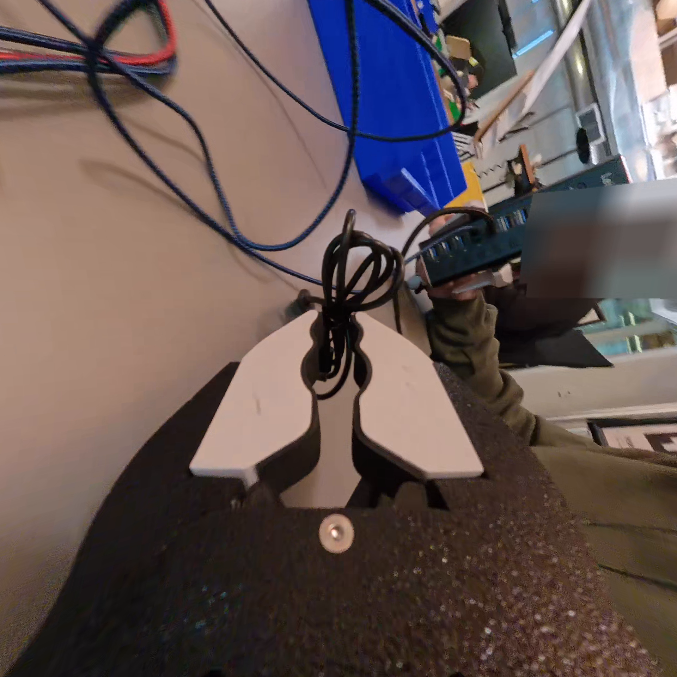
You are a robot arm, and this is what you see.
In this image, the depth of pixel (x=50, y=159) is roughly 4 in.
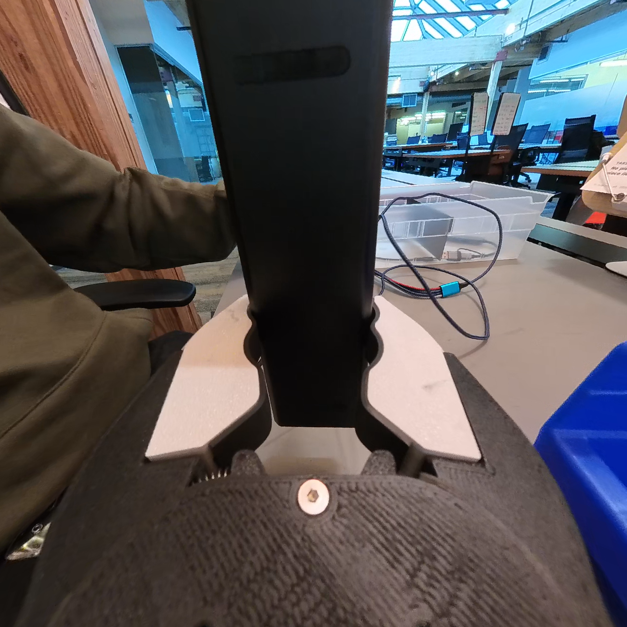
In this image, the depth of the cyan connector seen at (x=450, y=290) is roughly 14 in.
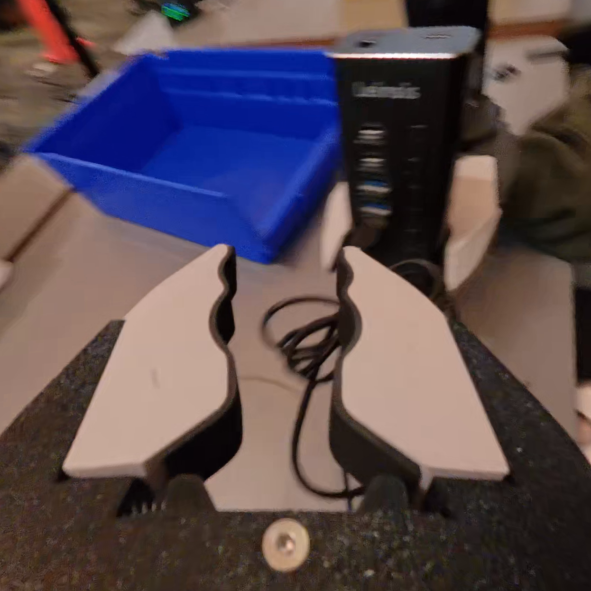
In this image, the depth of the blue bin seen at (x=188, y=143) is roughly 21 in.
